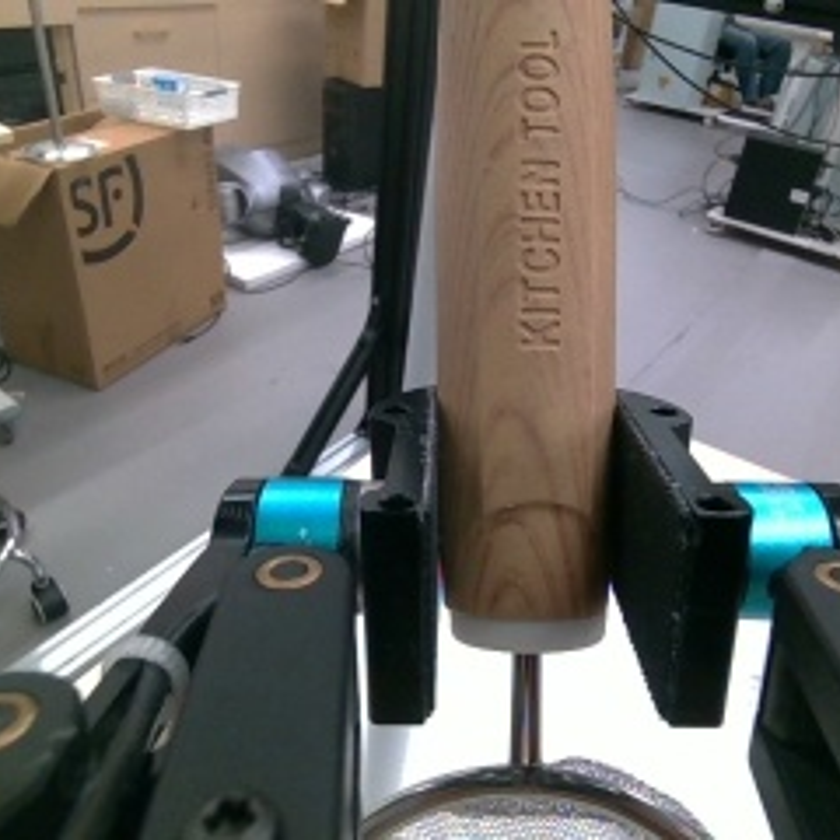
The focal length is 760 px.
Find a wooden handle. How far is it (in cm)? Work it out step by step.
Location: (526, 96)
Edge pixels: (439, 327), (614, 327)
Size in pixels = 614 − 439 = 175 px
Real size ≈ 2.3 cm
Depth = focal length × real size / size in pixels = 760 × 2.3 / 175 = 10.0 cm
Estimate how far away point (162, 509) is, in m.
1.534
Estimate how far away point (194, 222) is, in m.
1.995
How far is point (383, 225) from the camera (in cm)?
151.6
